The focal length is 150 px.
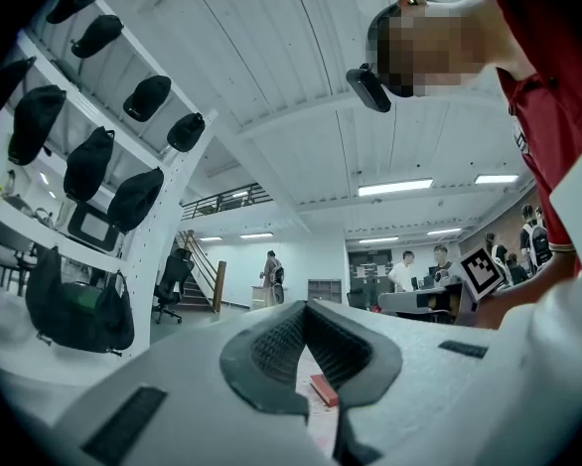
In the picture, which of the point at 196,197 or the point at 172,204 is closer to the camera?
the point at 172,204

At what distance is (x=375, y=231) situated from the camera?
439.9 cm

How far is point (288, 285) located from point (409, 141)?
162.57 inches

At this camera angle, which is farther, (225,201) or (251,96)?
(225,201)

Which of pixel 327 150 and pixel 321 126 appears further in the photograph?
pixel 327 150

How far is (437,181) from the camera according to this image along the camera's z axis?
2.112 m

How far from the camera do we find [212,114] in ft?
2.457

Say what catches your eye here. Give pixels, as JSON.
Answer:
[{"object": "red box", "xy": [325, 390]}]

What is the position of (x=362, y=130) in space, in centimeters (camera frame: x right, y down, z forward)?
(92.1, -135.7, 162.0)

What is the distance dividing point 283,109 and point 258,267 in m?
3.990

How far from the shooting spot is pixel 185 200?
18.430 ft

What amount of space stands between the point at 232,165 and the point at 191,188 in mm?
2340

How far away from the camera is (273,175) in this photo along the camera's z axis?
250.3 centimetres

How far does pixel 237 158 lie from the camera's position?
1927mm

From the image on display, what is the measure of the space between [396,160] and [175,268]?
3824 millimetres

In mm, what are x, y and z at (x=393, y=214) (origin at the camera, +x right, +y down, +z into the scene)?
(2723, -496, 3465)

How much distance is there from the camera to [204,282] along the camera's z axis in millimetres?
3883

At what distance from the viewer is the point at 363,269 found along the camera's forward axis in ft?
16.156
